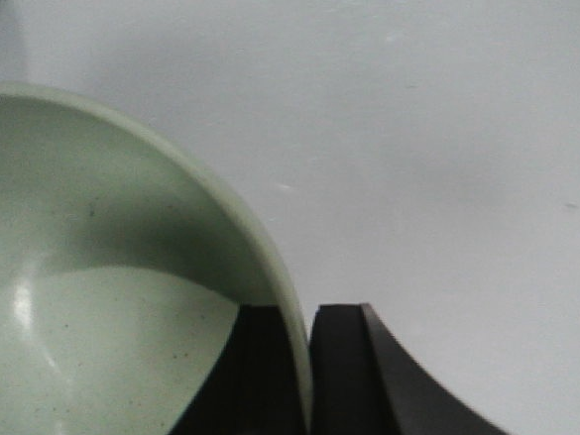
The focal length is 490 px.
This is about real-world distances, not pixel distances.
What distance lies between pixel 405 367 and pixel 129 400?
0.096m

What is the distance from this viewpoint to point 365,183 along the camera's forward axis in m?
0.215

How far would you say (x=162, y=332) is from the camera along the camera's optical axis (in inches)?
5.90

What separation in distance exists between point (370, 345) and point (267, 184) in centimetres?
13.5

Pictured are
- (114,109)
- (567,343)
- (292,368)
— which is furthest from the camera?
(114,109)

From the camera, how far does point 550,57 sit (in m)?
0.205

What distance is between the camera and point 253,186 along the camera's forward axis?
222 millimetres

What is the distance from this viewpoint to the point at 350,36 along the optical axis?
217 millimetres

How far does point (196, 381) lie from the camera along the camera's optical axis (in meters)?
0.147

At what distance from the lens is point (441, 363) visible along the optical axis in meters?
0.209

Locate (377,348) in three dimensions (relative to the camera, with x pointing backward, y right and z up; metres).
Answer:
(-0.092, 0.016, -0.024)

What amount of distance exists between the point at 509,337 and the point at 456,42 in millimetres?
128

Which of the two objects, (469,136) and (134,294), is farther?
(469,136)

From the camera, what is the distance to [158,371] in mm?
149

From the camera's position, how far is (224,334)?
148 millimetres

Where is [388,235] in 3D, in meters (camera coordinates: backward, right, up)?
(-0.213, 0.043, -0.008)

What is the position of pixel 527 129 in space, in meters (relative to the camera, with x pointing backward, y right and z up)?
(-0.205, 0.100, 0.037)

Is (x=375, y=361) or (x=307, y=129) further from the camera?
(x=307, y=129)

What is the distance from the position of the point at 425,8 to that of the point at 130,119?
14.2 centimetres

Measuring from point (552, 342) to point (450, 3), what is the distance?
0.150 m

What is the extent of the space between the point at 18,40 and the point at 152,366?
183mm

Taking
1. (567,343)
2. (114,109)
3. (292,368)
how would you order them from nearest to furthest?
1. (292,368)
2. (567,343)
3. (114,109)

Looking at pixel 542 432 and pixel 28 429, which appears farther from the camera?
pixel 542 432
